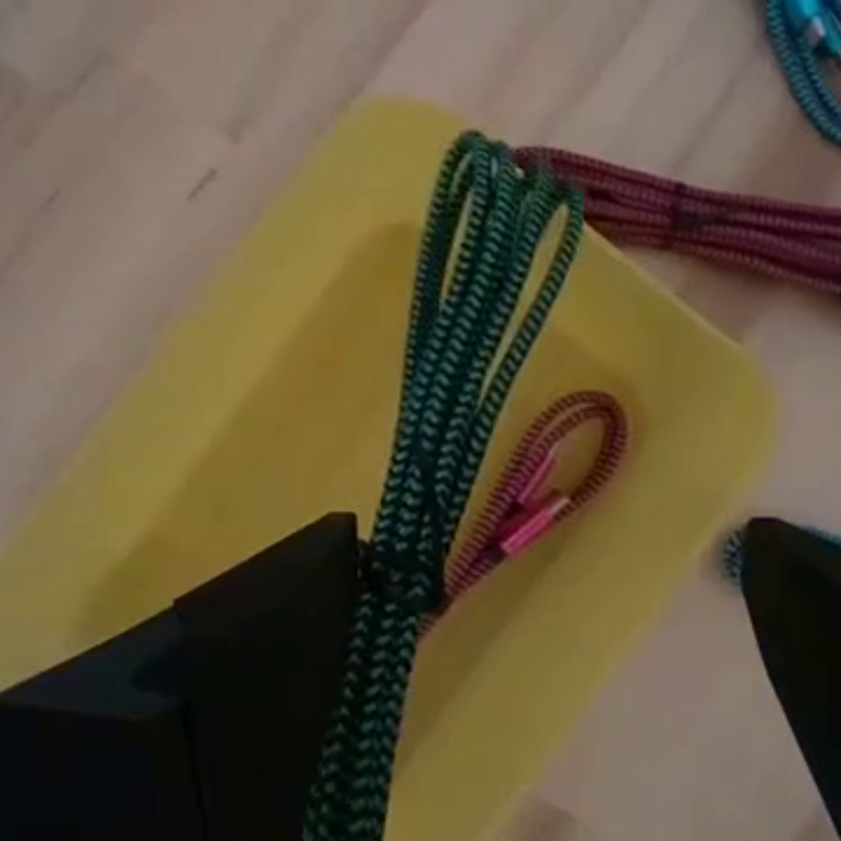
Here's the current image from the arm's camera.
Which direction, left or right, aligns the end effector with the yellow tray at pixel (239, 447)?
Should be left.

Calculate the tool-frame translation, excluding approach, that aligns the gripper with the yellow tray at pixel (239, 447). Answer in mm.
It's 88 mm to the left and 28 mm down in the gripper's frame.

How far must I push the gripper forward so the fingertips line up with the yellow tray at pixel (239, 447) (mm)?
It's 115 mm.

